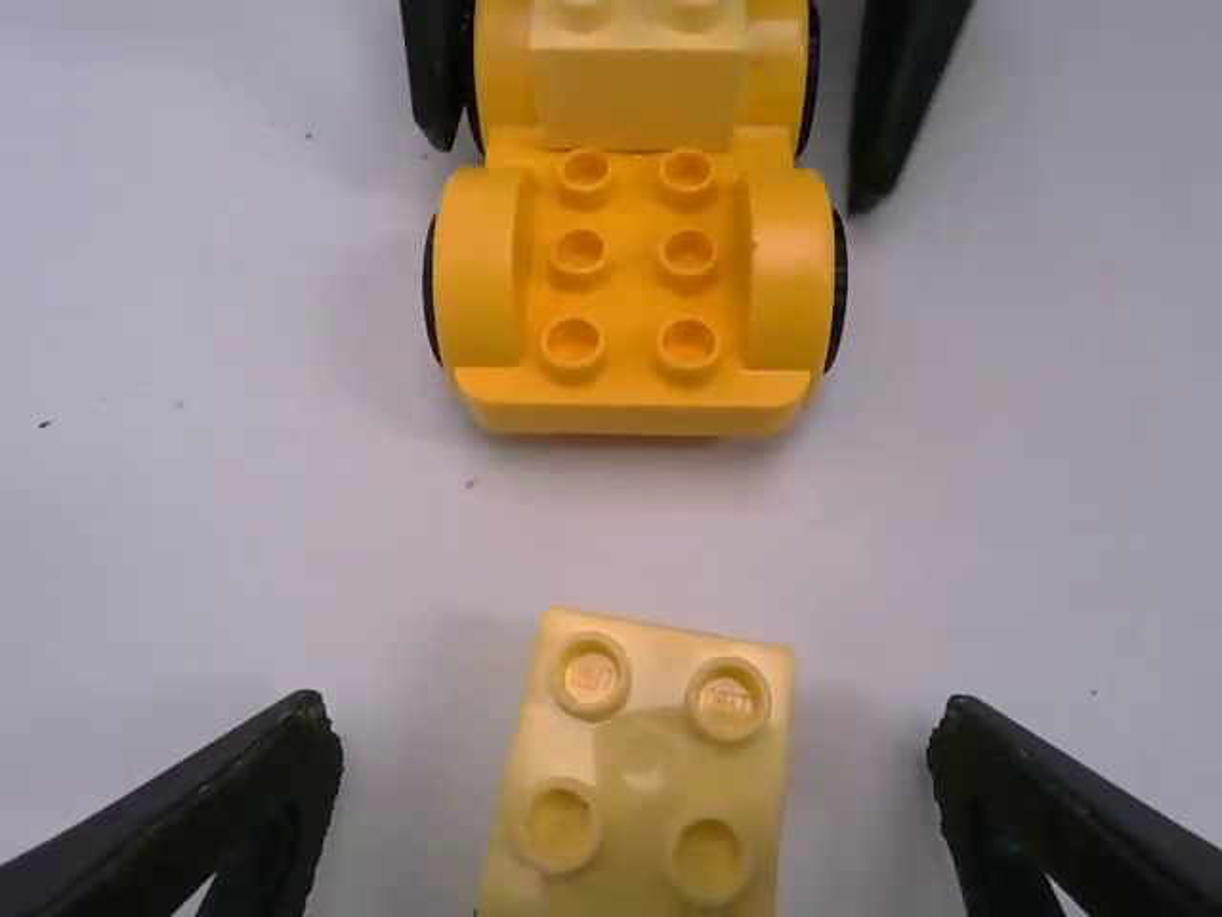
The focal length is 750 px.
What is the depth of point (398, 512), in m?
0.121
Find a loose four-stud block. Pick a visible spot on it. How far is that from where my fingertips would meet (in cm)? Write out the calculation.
Where the fingertips would meet: at (631, 736), depth ≈ 9.5 cm
Loose four-stud block: at (652, 755), depth ≈ 8.6 cm
Forward = object depth − fingertip depth = 8.6 − 9.5 = -0.9 cm
Right of the fingertips ≈ 0.2 cm
Down from the fingertips ≈ -0.1 cm
Distance = √(forward² + right² + down²) = √((-0.9)² + 0.2² + (-0.1)²) = 0.9 cm
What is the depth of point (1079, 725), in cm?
10.6
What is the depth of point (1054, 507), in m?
0.119
